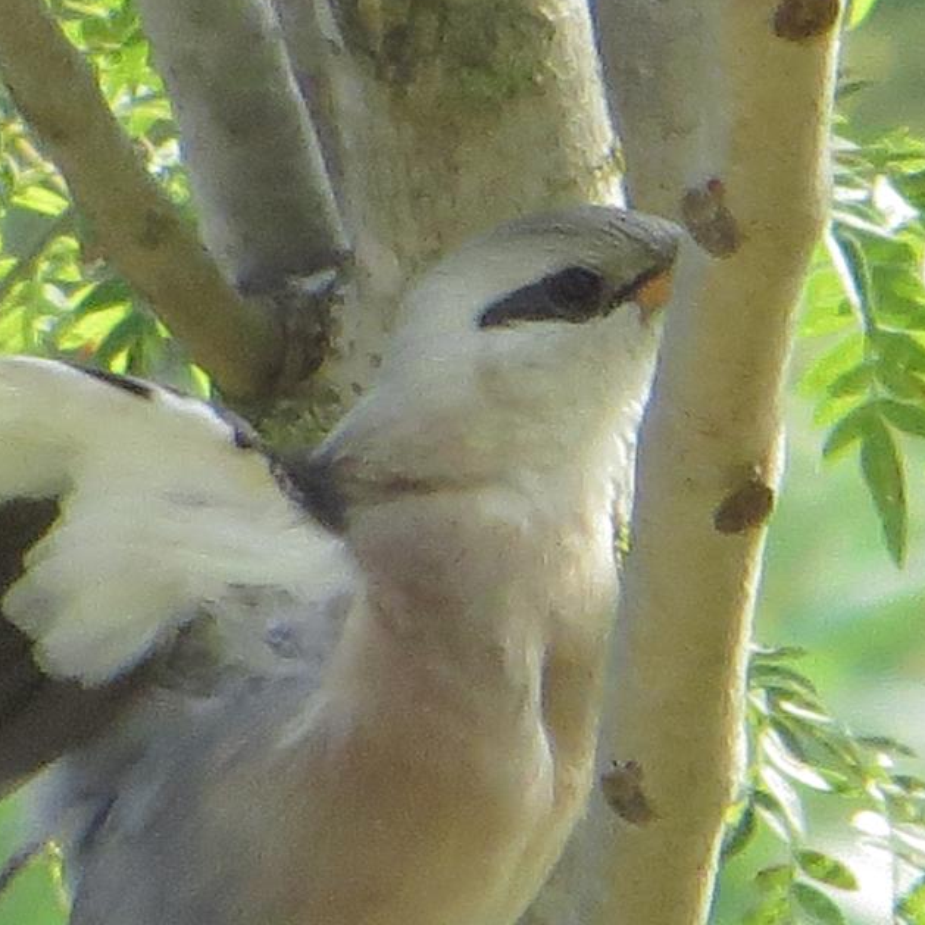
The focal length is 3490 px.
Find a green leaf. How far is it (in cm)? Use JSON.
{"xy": [886, 486], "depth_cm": 49.7}
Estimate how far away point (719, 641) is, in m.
0.42
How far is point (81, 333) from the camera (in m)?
0.60
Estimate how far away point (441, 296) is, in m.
0.51
